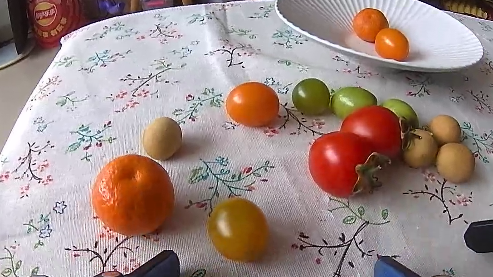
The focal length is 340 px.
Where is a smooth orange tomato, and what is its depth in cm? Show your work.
Position in the image: (252, 103)
Opposite edges: (225, 104), (279, 104)
Size in the image = 279 − 225 = 54 px
Actual size ≈ 3.6 cm
Distance = focal length × actual size / size in the image = 340 × 3.6 / 54 = 22.7 cm
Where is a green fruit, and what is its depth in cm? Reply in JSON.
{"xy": [350, 99], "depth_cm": 22.7}
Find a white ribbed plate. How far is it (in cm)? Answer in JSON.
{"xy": [320, 11], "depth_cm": 33.1}
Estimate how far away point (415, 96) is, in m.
0.269
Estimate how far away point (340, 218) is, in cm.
18.3
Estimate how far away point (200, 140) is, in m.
0.219
